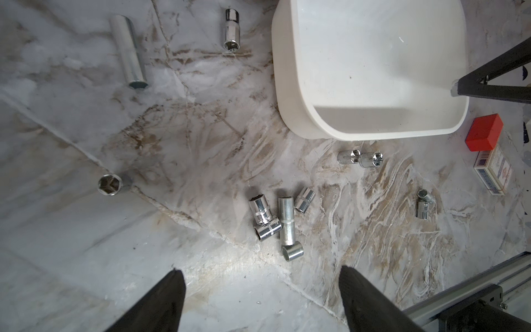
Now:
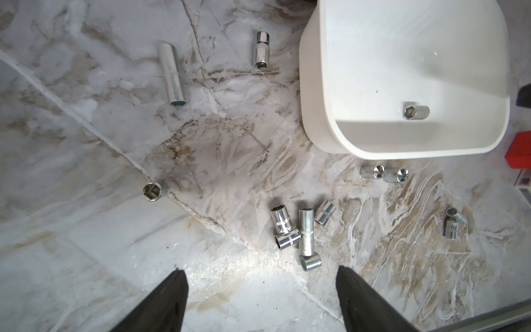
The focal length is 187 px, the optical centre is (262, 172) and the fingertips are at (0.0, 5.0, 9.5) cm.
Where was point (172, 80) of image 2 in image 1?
[129, 57]
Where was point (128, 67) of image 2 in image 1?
[73, 43]
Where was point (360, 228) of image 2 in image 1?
[340, 214]
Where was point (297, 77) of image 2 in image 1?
[271, 60]
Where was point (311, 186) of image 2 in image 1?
[290, 174]
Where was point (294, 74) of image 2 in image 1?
[267, 57]
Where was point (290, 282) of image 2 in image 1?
[273, 274]
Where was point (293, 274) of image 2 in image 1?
[276, 266]
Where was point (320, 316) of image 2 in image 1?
[305, 306]
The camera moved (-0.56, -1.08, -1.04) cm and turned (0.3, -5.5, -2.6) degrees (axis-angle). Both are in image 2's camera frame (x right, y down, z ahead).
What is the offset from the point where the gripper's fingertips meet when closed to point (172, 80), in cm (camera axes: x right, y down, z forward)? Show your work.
In image 1: (129, 57)
Lens distortion: small
Without the rotation = (129, 57) rotated by (-0.3, 5.5, 2.6) degrees = (160, 60)
Parallax in y = 60 - 80 = -20 px
Pixels from centre = 60 - 172 = -112 px
Depth = (focal length * move down - pixels from centre * move ahead) / parallax = (187 * (-1.08) - (-112) * (-1.04)) / (-20) = (-201.96 - 116.48) / (-20) = -318.44 / (-20) = 15.9 cm
Right of the camera: about -7.7 cm
Down from the camera: about -7.4 cm
Offset = (right, down, depth) - fingertips = (-7.7, -7.4, 15.9) - (0.0, 5.0, 9.5) = (-7.7, -12.4, 6.4) cm
Would closing now pinch that exact spot? no
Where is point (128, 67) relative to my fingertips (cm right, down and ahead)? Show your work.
In image 1: (73, 43)
Lens distortion: small
Without the rotation = (73, 43) rotated by (-0.3, 5.5, 2.6) degrees = (112, 48)
Parallax in y = 48 - 67 = -19 px
Pixels from centre = 48 - 172 = -124 px
Depth = (focal length * move down - pixels from centre * move ahead) / parallax = (187 * (-1.08) - (-124) * (-1.04)) / (-19) = (-201.96 - 128.96) / (-19) = -330.92 / (-19) = 17.4 cm
Right of the camera: about -12.5 cm
Down from the camera: about -9.2 cm
Offset = (right, down, depth) - fingertips = (-12.5, -9.2, 17.4) - (0.0, 5.0, 9.5) = (-12.5, -14.2, 7.9) cm
Would closing now pinch that exact spot? no
